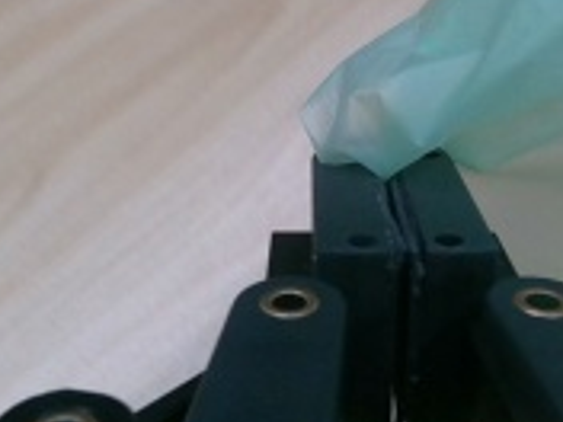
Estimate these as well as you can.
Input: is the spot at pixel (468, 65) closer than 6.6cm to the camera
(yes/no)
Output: No
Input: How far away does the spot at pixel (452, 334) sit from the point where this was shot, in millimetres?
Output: 83
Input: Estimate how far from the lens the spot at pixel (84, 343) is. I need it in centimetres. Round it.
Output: 21
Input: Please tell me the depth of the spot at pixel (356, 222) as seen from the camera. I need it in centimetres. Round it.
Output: 9
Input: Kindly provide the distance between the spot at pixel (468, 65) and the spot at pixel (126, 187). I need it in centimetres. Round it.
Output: 16
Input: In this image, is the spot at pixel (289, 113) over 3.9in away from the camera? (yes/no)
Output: Yes
